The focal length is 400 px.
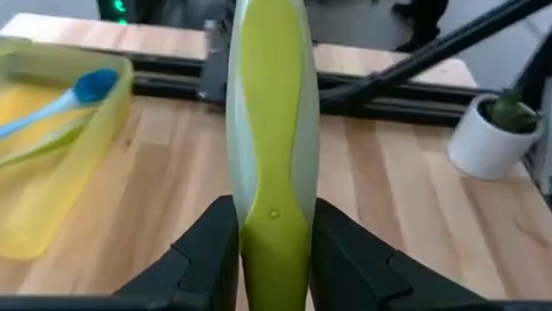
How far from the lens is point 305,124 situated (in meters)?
0.09

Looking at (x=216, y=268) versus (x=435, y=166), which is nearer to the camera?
(x=216, y=268)

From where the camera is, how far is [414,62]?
1.648ft

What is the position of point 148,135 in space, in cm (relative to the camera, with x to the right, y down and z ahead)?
(-15.8, -2.4, 47.9)

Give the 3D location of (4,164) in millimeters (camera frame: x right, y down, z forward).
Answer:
(-288, 9, 396)

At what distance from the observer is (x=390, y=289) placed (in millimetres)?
64

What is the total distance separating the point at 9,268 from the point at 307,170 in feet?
1.19

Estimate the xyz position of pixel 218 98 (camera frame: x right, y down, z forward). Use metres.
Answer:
(-0.075, -0.073, 0.507)

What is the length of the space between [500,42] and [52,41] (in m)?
2.55

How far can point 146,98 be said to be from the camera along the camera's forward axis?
52.8cm

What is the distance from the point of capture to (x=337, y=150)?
1.662 feet

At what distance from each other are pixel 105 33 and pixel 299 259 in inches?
25.33

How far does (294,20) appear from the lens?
0.09 meters

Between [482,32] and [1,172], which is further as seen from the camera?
[482,32]

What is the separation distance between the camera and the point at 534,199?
49.1 cm

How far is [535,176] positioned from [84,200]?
0.53 m

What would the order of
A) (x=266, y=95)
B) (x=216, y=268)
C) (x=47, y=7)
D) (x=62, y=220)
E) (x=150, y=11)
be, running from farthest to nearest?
(x=47, y=7) > (x=150, y=11) > (x=62, y=220) > (x=266, y=95) > (x=216, y=268)

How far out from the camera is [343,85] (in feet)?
1.91

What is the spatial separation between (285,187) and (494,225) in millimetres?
438

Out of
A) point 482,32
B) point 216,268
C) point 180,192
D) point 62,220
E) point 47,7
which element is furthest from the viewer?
point 47,7

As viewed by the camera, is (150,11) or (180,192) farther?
(150,11)

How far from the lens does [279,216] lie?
3.60 inches

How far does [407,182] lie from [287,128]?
1.385 ft
